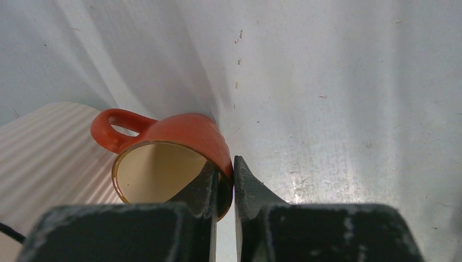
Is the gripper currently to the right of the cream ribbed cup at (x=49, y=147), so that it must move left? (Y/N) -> Y
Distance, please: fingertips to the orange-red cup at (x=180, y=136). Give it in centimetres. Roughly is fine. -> 5 cm
